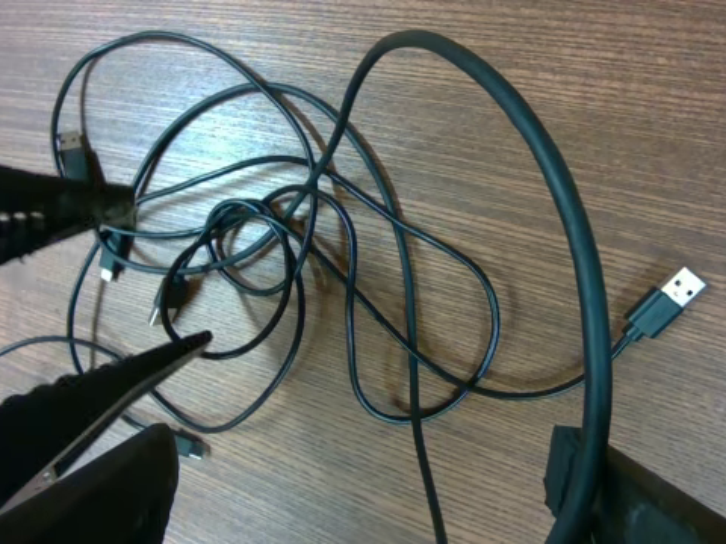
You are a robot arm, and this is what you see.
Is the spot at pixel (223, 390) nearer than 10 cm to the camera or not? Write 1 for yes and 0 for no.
0
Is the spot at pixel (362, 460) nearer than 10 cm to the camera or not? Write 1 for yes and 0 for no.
0
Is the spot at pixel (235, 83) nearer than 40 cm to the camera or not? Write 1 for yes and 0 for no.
1
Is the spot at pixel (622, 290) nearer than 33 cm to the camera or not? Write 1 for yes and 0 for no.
1
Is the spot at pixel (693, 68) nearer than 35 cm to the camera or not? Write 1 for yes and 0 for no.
1
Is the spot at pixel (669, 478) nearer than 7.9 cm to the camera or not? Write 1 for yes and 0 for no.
0
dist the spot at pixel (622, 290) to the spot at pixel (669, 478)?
7.8 cm.
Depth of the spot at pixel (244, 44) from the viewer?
26.1 cm.
